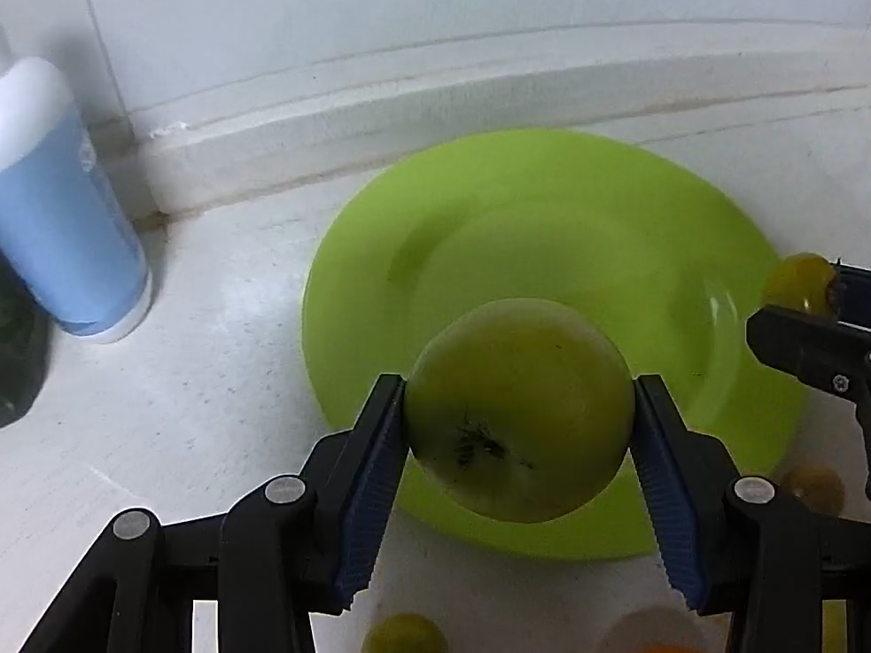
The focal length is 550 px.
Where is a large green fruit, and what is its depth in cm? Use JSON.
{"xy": [522, 396], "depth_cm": 9.6}
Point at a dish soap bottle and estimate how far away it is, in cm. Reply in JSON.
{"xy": [83, 268], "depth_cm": 17.3}
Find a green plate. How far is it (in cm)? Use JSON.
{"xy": [591, 224], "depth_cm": 27.6}
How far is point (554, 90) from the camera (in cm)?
31.9
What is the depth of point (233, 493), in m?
0.174
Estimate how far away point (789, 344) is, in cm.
13.8
